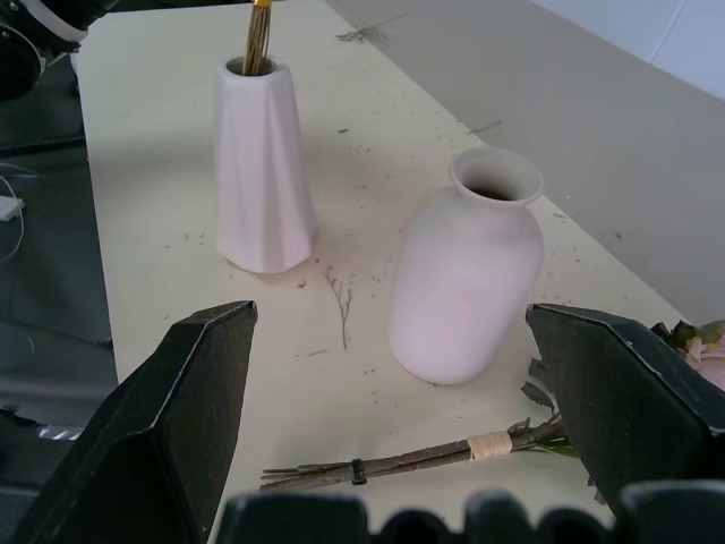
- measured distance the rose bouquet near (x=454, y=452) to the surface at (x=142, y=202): 0.322 m
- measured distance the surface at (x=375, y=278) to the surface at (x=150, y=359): 0.284 m
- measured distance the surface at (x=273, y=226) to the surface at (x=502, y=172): 0.156 m
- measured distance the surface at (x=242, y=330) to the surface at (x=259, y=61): 0.213 m
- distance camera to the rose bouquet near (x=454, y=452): 0.236 m
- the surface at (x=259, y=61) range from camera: 0.257 m
